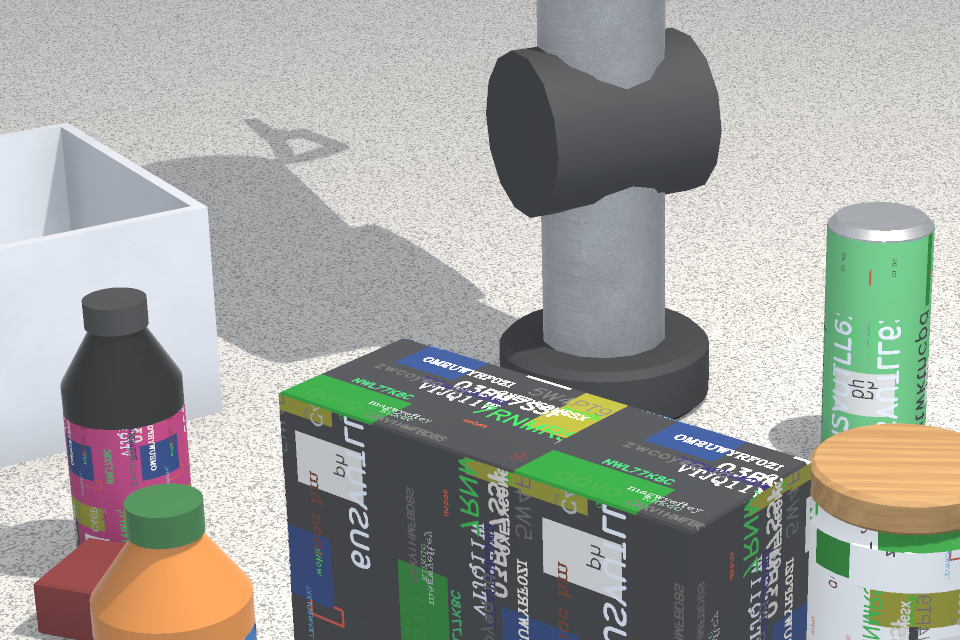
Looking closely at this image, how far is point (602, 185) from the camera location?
1195 millimetres

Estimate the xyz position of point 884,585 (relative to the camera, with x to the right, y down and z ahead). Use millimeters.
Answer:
(157, 103, 889)

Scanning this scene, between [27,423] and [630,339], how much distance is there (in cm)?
32.5

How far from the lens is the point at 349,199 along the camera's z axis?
162.1cm

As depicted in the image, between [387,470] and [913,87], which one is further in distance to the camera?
[913,87]

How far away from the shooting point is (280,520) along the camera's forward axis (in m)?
1.14

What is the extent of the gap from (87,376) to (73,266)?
6.12 inches

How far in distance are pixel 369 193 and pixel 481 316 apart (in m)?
0.26

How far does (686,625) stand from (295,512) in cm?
16.1

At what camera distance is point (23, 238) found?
4.564 feet

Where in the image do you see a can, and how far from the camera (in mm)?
(876, 316), 1135 mm

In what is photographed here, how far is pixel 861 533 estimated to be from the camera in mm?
890

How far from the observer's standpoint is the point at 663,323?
1.26 meters

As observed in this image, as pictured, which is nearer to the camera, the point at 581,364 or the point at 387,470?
the point at 387,470

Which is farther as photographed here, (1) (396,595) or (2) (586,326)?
(2) (586,326)

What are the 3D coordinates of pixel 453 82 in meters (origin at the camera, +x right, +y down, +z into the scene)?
(-0.022, -0.198, 1.904)

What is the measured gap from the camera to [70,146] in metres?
1.38

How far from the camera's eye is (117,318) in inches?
41.40
